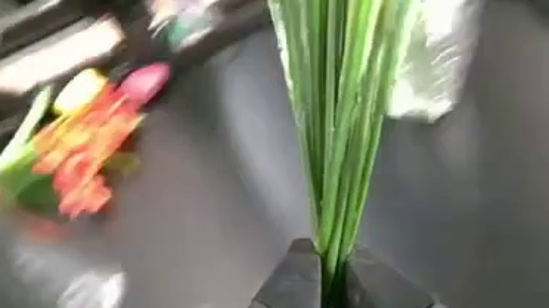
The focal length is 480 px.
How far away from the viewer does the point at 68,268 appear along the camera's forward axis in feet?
1.366

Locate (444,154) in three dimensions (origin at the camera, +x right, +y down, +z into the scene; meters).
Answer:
(0.130, 0.000, 0.361)

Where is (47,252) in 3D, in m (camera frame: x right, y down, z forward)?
(-0.206, 0.090, 0.440)

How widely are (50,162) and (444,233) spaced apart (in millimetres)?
393

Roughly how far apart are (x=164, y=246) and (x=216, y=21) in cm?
28.4

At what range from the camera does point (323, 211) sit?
9.7 cm

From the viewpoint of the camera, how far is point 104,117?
0.512 m

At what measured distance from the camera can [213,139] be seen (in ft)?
1.524

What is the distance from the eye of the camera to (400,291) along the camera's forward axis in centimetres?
7.6

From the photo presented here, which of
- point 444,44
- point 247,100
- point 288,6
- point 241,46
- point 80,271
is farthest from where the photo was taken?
point 241,46

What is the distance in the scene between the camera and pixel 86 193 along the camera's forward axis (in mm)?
463

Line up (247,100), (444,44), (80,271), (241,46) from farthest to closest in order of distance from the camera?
1. (241,46)
2. (247,100)
3. (80,271)
4. (444,44)

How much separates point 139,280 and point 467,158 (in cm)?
27.2

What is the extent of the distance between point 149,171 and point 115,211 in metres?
0.049

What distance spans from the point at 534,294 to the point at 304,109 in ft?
0.819

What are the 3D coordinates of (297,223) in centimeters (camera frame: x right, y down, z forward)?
(1.8, 5.4, 36.7)

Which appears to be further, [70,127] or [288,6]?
[70,127]

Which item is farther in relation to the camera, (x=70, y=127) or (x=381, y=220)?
(x=70, y=127)

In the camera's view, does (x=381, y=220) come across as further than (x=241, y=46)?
No

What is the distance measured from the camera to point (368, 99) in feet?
0.308

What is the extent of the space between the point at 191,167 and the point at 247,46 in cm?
17.0

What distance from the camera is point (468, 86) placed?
1.302 feet

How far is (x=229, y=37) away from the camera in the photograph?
1.842 feet
